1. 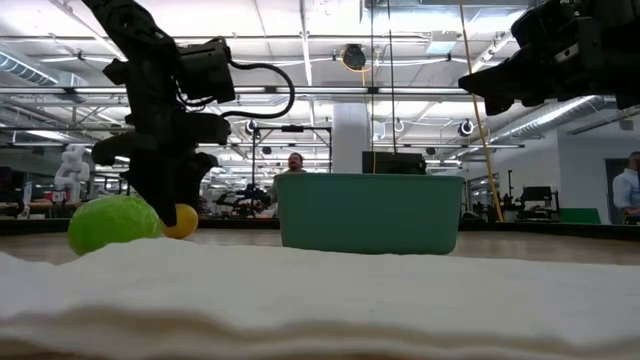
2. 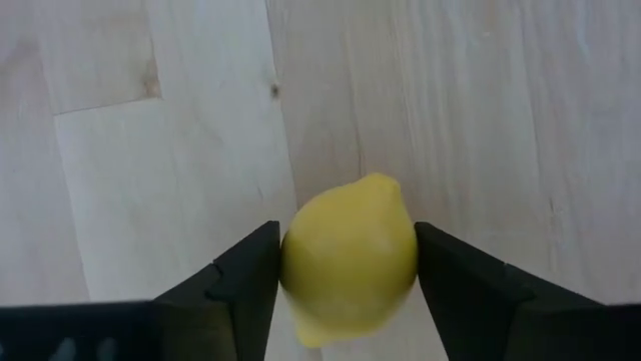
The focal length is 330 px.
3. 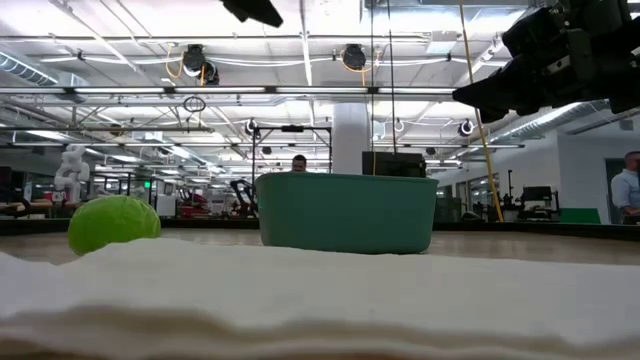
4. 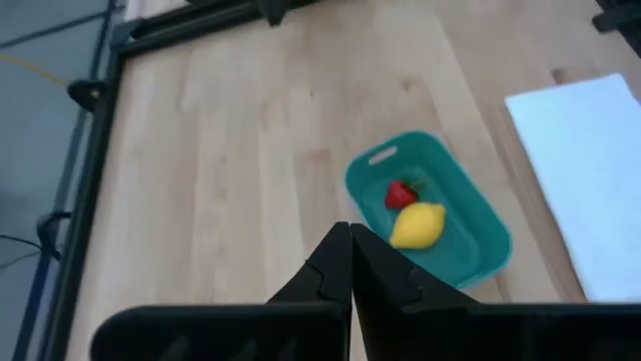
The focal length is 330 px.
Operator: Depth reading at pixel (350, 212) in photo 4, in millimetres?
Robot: 372 mm.
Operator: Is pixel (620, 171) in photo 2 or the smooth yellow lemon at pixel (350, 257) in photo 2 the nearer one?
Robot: The smooth yellow lemon at pixel (350, 257) in photo 2.
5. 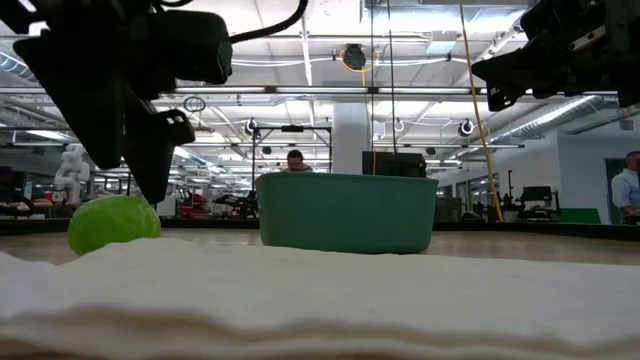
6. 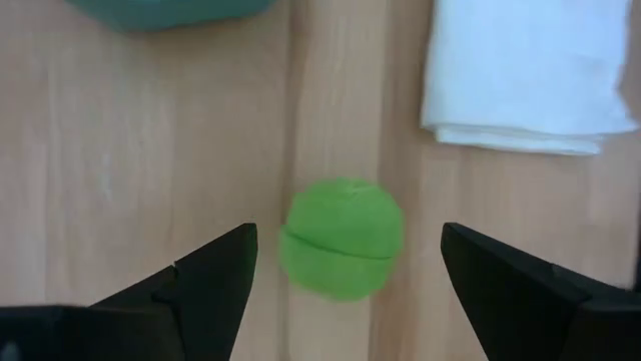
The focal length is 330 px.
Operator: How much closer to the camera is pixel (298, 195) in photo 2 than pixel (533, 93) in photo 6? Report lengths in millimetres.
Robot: 32 mm.
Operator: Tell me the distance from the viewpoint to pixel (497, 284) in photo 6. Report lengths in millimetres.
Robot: 79 mm.
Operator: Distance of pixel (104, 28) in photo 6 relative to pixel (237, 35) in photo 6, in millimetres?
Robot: 51 mm.
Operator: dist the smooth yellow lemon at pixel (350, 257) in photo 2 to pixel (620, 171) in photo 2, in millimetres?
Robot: 111 mm.
